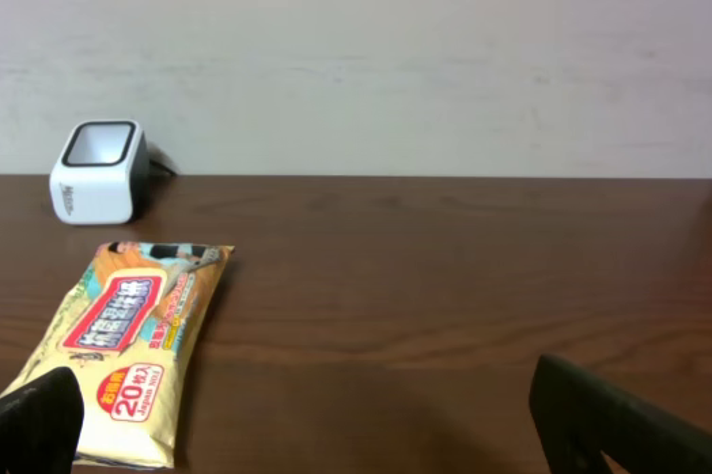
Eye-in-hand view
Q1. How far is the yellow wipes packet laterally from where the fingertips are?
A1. 0.117 m to the left.

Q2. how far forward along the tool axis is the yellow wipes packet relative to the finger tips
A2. ~0.166 m.

